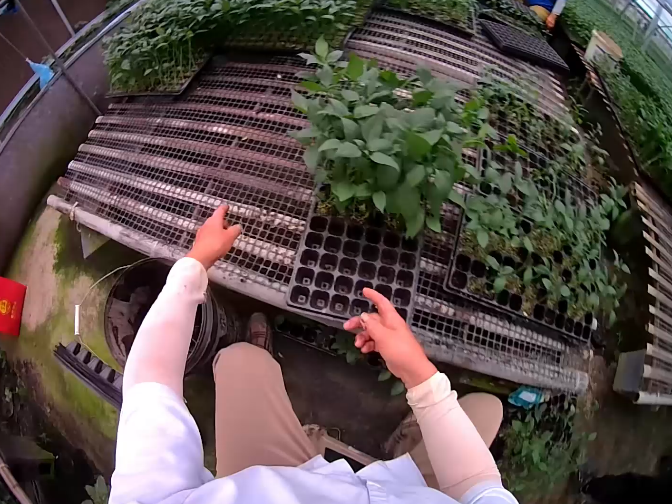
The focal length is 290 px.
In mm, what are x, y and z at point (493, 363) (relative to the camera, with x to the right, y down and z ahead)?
(388, 266, 601)

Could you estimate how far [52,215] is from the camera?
108.1 centimetres

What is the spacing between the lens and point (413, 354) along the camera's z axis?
38.6 cm

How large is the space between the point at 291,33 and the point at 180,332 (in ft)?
3.793

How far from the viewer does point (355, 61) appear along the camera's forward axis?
0.516m

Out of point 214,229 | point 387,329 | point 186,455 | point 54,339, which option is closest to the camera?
point 186,455

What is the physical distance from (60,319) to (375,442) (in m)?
1.471

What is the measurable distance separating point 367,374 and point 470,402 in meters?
0.433

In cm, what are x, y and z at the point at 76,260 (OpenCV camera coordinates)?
(-126.0, 3.9, 101.1)

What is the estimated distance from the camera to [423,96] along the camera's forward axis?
0.583 meters

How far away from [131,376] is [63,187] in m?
1.158

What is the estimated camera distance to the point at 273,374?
18.25 inches

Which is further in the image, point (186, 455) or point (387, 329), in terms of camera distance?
point (387, 329)

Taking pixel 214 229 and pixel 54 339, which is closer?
pixel 214 229

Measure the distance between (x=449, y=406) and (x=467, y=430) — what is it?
50mm

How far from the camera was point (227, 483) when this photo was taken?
0.172m

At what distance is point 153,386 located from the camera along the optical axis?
9.62 inches

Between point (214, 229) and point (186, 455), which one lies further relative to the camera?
point (214, 229)

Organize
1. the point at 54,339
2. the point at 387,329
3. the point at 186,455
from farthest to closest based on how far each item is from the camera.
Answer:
the point at 54,339
the point at 387,329
the point at 186,455

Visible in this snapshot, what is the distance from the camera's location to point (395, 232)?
68.3cm

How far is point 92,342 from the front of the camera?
895 millimetres

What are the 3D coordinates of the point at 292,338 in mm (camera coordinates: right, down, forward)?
(-134, 270, 885)

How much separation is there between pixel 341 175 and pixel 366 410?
722 mm
